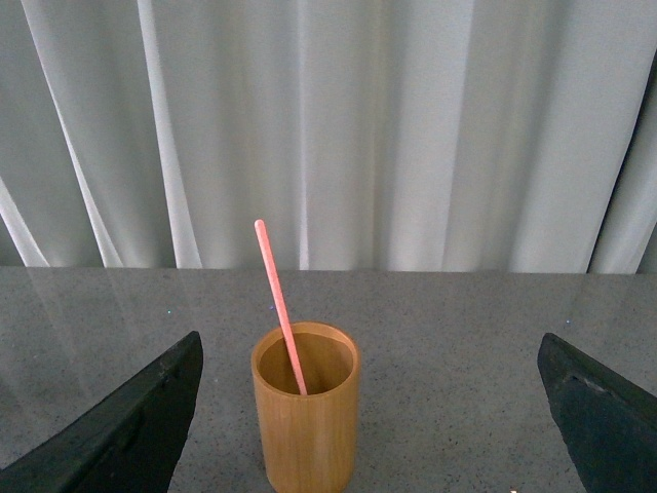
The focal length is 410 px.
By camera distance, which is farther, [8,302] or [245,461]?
[8,302]

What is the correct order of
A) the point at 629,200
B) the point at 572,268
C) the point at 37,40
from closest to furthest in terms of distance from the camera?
the point at 37,40 → the point at 629,200 → the point at 572,268

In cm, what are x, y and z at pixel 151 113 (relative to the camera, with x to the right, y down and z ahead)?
(-25.0, -19.4, 57.1)

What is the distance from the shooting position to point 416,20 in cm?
48.1

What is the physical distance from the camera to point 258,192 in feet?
2.03

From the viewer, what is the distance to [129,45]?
0.53 metres

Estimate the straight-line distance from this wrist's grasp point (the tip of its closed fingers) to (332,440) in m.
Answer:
0.23

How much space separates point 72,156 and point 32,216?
149 millimetres

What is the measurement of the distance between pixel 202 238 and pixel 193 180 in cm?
10.0

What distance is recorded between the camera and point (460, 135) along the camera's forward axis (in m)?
0.54

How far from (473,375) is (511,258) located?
0.881 ft

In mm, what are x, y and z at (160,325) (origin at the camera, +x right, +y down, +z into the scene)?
(-225, 98, 544)

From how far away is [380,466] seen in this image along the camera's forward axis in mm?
367

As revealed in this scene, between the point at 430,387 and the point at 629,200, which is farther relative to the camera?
the point at 629,200

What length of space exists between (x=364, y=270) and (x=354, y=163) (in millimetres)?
178

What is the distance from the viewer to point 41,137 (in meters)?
0.58

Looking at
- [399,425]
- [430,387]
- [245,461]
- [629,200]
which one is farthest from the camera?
[629,200]

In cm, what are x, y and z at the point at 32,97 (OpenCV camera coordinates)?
(-40.7, -21.2, 55.6)

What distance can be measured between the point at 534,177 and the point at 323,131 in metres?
0.31

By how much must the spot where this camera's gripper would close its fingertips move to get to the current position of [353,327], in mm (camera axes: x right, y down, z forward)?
(24, 76, 436)

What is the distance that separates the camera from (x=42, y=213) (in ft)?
2.07

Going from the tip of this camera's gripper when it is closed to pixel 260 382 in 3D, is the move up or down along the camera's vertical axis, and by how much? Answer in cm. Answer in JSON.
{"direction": "down", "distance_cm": 6.9}

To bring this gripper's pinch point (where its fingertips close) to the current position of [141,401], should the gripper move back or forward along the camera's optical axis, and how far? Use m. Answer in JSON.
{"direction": "back", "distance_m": 0.027}

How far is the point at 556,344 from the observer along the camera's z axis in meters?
0.09

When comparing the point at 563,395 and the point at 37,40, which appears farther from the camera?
the point at 37,40

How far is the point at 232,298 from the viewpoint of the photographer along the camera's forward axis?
0.59 m

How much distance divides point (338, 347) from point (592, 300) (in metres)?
0.44
